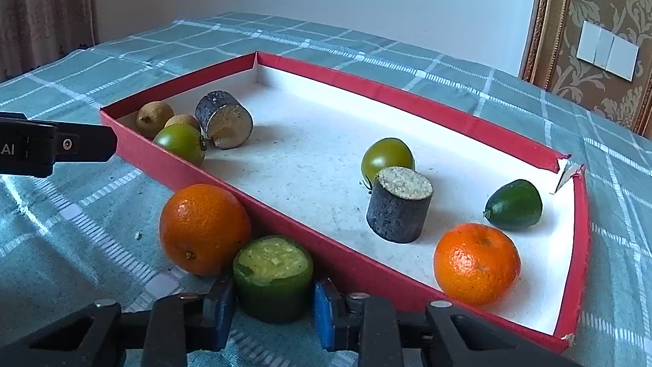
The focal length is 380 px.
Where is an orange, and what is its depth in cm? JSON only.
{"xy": [203, 227], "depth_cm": 15.7}
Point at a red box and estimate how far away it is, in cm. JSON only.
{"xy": [377, 270], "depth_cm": 14.4}
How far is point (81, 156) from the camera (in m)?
0.164
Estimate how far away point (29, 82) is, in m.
0.418
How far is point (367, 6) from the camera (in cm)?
77.1
